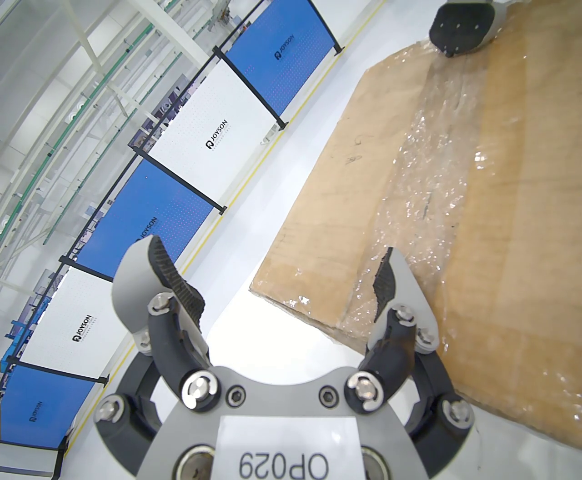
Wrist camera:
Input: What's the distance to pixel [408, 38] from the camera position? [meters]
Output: It's about 1.95 m away.
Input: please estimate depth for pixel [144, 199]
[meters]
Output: About 2.45 m from the camera.
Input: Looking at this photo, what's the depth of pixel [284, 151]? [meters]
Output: Depth: 2.47 m.
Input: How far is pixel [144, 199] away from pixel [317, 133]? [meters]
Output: Straight line: 2.04 m.
